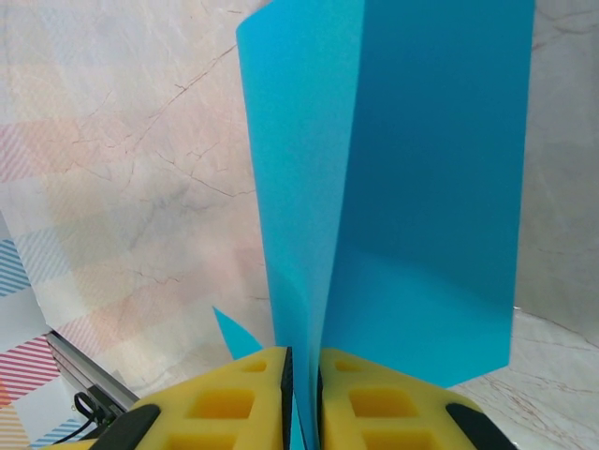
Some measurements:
Q: Moving forward 0.08 m along where it's aimed, does the hand stay short of the teal-blue paper at (386, 107)? Reply YES or NO.
A: NO
Q: Tell me the sideways distance I'd have to cover to line up with the teal-blue paper at (386, 107). I need it in metres.
A: right: 0.022
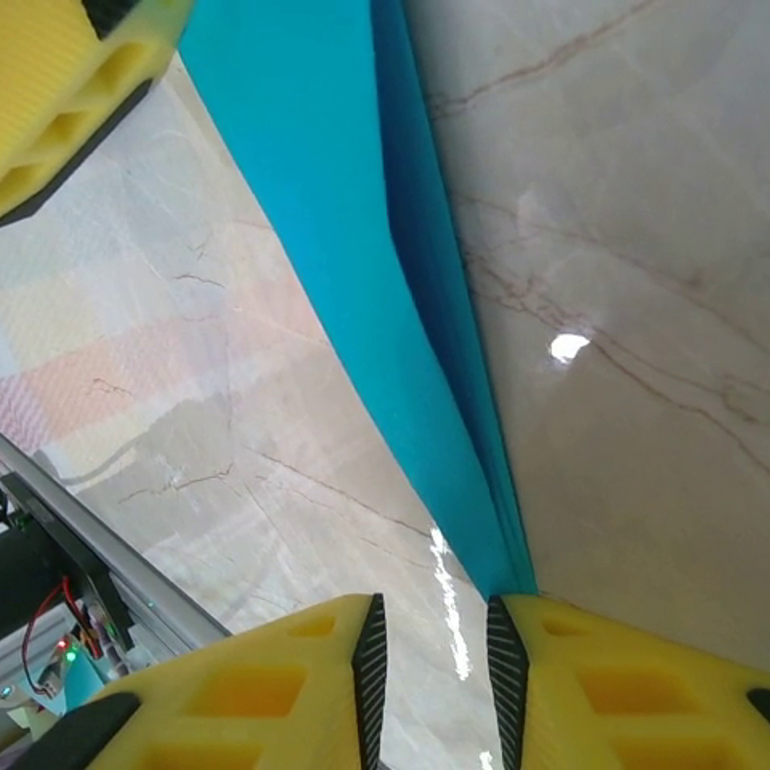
Q: Tell me the sideways distance I'd have to cover to line up with the creased teal sheet at (307, 84). I need it in metres.
A: left: 0.016
